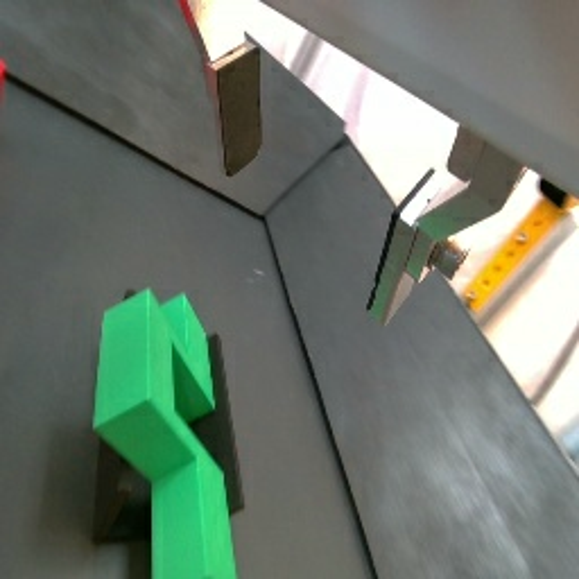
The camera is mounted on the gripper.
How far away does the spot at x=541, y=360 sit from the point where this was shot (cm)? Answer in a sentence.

From the lens, the spot at x=541, y=360 is about 43.0 centimeters away.

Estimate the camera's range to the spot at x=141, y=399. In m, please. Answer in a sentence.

The camera sees the spot at x=141, y=399 at a depth of 0.172 meters.

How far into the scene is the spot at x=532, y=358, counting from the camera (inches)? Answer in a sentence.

The camera is separated from the spot at x=532, y=358 by 17.2 inches.

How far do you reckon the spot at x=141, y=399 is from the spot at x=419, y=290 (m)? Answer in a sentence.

The spot at x=141, y=399 and the spot at x=419, y=290 sit about 0.384 meters from each other.

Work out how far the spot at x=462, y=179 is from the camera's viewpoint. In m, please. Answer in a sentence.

The distance from the camera to the spot at x=462, y=179 is 0.094 meters.

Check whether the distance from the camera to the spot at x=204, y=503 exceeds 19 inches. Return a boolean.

false

